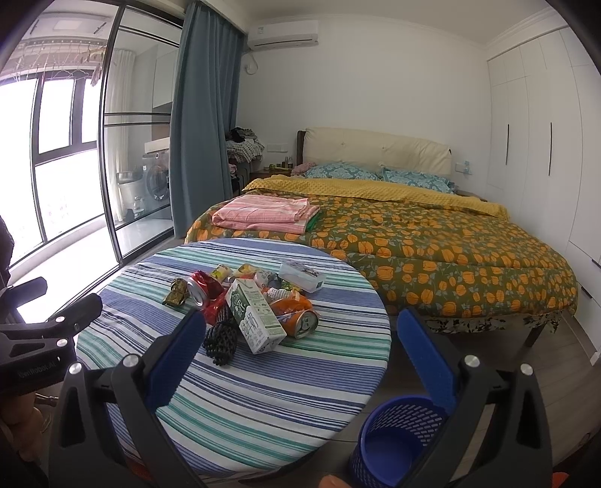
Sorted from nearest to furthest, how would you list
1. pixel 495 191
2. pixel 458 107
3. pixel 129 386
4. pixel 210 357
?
pixel 129 386 → pixel 210 357 → pixel 458 107 → pixel 495 191

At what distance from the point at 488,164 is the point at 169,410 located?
329.1cm

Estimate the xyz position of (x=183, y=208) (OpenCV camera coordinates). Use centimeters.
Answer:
(-104.7, -35.2, 184.7)

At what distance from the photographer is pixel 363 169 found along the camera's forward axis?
2.179 m

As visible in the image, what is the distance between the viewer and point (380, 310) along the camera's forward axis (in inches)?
17.24

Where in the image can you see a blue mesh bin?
(398, 436)

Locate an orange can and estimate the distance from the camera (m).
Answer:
(301,321), 0.348 m

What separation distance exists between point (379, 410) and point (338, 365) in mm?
245

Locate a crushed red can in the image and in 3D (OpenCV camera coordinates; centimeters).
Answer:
(203, 289), at (-16.9, 7.1, 37.2)

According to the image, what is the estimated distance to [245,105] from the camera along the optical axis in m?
2.454

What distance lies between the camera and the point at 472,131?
1.894 metres

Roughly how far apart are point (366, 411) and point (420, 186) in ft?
6.307

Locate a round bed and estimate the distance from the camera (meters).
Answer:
(413,244), 0.704 meters

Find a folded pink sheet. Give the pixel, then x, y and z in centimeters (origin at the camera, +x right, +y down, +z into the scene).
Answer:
(263, 214), at (-12.9, -11.9, 78.8)

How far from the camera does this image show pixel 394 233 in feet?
2.607

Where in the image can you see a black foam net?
[222,339]

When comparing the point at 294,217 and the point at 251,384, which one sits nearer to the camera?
the point at 251,384

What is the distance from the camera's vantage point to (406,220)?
0.945 meters

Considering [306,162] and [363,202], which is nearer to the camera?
[363,202]

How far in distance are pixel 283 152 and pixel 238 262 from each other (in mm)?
2329

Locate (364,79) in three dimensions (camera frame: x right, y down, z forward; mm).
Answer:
(722, -1898, 2013)

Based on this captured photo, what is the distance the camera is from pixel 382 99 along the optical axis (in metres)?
2.066

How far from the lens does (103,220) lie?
6.404ft
